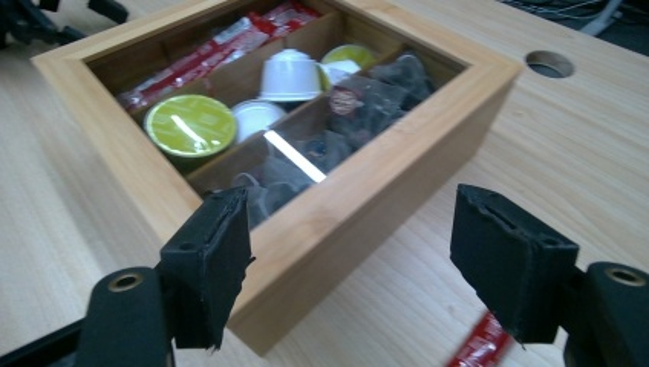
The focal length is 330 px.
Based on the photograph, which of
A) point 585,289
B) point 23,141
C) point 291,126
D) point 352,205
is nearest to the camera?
point 585,289

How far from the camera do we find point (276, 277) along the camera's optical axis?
0.433ft

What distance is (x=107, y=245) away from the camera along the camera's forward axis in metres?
0.235

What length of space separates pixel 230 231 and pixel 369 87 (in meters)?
0.157

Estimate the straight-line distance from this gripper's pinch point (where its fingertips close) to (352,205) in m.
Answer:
0.039

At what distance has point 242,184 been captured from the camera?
20.1cm

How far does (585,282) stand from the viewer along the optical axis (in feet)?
0.207

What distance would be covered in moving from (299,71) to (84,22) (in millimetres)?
348

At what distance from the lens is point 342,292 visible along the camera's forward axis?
8.46 inches

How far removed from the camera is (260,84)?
0.857ft

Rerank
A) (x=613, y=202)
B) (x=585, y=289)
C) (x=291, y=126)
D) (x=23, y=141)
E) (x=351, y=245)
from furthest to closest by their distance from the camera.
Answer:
(x=23, y=141) → (x=613, y=202) → (x=291, y=126) → (x=351, y=245) → (x=585, y=289)

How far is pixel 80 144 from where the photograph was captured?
0.292 metres

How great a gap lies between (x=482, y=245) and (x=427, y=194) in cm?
16.5

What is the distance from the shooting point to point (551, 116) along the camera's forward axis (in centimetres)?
30.7

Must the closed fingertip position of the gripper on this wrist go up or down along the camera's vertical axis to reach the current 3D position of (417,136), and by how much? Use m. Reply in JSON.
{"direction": "up", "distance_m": 0.031}

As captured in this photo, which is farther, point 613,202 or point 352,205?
point 613,202

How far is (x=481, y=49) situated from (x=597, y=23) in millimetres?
1830

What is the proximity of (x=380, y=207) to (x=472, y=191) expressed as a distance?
86mm

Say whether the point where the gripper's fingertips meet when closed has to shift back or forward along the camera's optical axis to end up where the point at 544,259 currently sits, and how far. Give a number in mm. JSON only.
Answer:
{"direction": "back", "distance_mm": 47}

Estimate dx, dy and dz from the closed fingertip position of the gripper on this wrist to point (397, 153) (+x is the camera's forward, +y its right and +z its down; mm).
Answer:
(57, 28, -22)

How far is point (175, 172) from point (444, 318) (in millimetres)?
180

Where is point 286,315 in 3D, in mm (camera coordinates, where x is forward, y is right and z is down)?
(178, -20, 71)

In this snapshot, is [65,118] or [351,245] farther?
[65,118]

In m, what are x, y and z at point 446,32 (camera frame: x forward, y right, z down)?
(0.239, 0.088, -0.109)

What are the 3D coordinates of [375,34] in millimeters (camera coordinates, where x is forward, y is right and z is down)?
(270, 42, -121)

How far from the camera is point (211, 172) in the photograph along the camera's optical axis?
18.4 cm

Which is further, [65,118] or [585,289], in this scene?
[65,118]
